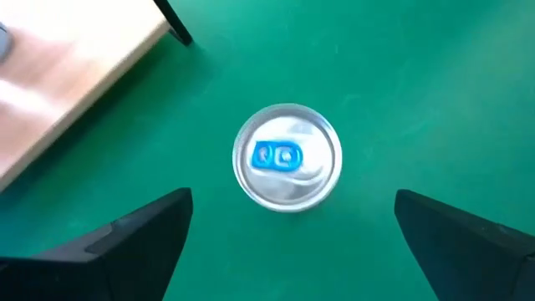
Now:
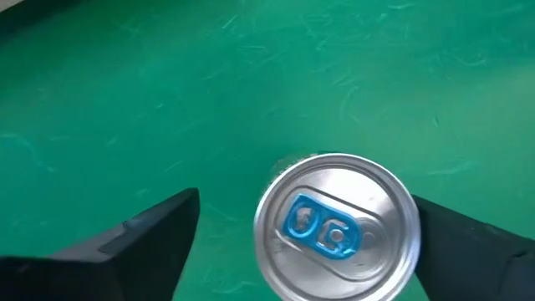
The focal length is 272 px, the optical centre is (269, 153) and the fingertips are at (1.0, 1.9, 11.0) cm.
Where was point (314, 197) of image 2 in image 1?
[265, 139]
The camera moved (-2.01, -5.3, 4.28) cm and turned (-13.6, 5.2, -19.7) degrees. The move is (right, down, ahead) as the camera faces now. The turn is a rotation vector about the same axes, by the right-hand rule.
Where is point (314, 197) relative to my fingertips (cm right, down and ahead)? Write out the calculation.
In image 1: (265, 139)
Lens distortion: small
Without the rotation = (265, 139) rotated by (13.6, -5.2, 19.7) degrees = (256, 68)
Disparity in y = 68 - 197 = -129 px
Pixels from centre = 68 - 153 = -85 px
Depth = (focal length * move down - pixels from centre * move ahead) / disparity = (272 * (-5.3) - (-85) * 4.28) / (-129) = (-1441.6 - (-363.8)) / (-129) = -1077.8 / (-129) = 8.4 cm
Right of the camera = (x - centre x) * depth / focal length = (314 - 269) * 8.4 / 272 = 1.4 cm
Down from the camera = (y - centre y) * depth / focal length = (197 - 153) * 8.4 / 272 = 1.4 cm
From the fingertips = (right, down, depth) - fingertips = (1.4, 1.4, 8.4) - (1.0, 1.9, 11.0) = (0.4, -0.5, -2.6) cm
Between the fingers? maybe
